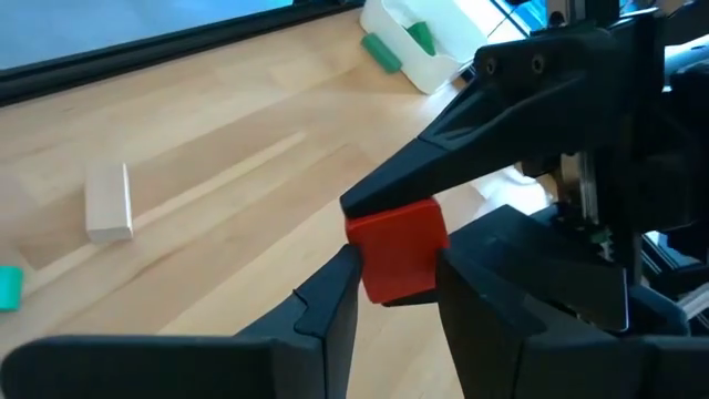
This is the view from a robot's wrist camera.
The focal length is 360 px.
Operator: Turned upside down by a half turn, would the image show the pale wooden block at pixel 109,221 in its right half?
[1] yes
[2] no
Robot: 1
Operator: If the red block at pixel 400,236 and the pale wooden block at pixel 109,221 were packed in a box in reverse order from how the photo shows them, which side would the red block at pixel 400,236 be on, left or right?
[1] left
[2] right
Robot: 1
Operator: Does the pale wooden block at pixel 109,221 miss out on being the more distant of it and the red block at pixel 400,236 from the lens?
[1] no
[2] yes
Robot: 1
